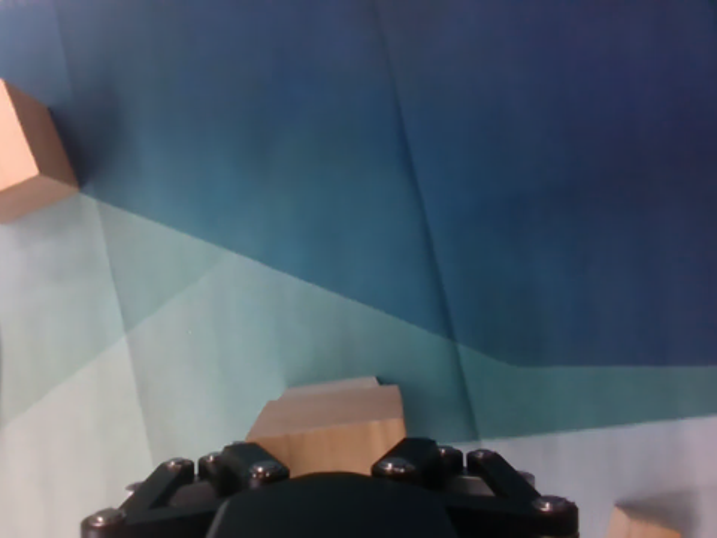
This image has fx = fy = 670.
(1) what is distance between the spot at pixel (x=353, y=72) and the spot at pixel (x=329, y=280)
Measure in inches. Reply in plain English.
Solution: Around 5.4 in.
(2) Estimate depth: the spot at pixel (x=329, y=280). Measure in inches. Reply in plain English.
Solution: 17.2 in, roughly.
(3) Can you tell how far the spot at pixel (x=144, y=277) is from the camera? Measure in inches. Reply in plain English.
Solution: Maybe 17.2 in.
(4) What depth does the camera see the spot at pixel (x=510, y=205) at? Measure in inches. Reply in plain English.
Solution: It's about 17.4 in away.
(5) Give the depth of the spot at pixel (x=242, y=90) relative to the camera. Measure in inches. Reply in plain English.
Solution: About 17.4 in.
